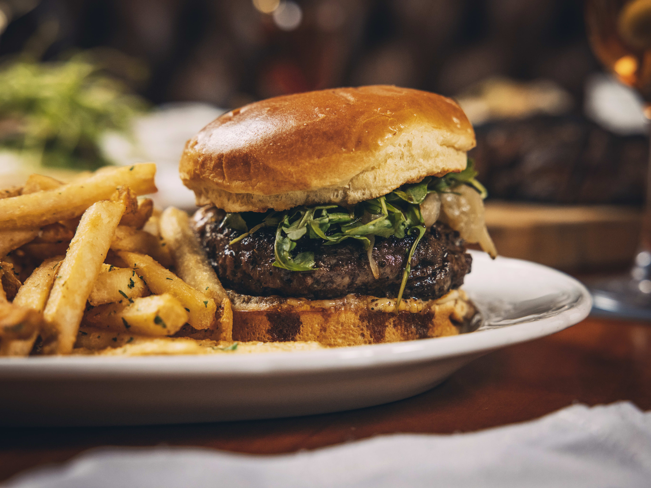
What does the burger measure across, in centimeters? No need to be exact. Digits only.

11

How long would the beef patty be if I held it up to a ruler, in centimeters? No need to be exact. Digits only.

9

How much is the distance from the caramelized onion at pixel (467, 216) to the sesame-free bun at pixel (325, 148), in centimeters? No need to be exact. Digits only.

7

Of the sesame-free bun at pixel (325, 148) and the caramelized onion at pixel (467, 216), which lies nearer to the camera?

sesame-free bun

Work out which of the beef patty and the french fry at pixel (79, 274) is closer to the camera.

french fry

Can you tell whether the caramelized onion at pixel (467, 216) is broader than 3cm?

Nope

